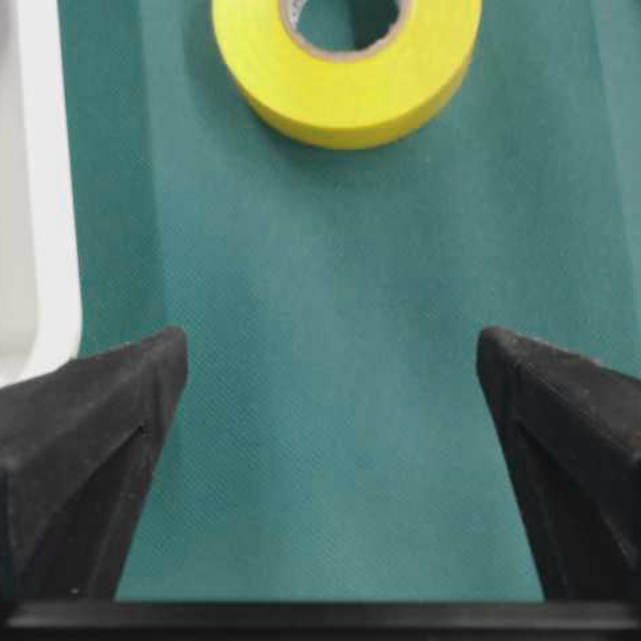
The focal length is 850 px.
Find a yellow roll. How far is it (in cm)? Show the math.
Position in the image: (419, 80)
Opposite edges: (231, 74), (464, 74)
Size in pixels = 464 - 231 = 233 px
Real size ≈ 6.4 cm
Depth = focal length · real size / size in pixels = 850 · 6.4 / 233 = 23.3 cm
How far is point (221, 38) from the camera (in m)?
0.234
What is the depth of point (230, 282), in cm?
24.4
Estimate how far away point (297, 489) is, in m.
0.235
